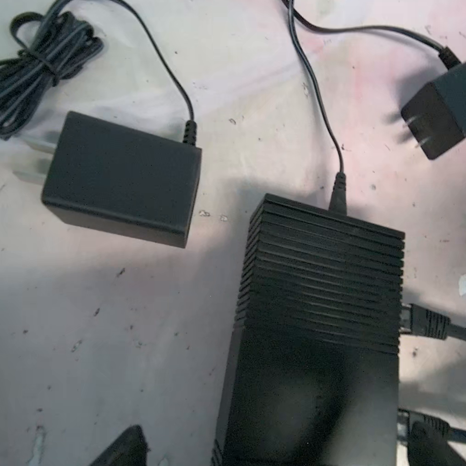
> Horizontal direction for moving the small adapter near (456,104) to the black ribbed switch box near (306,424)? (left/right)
Left
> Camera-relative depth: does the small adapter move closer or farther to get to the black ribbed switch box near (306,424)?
Closer
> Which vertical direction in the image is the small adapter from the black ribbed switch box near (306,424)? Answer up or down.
Up
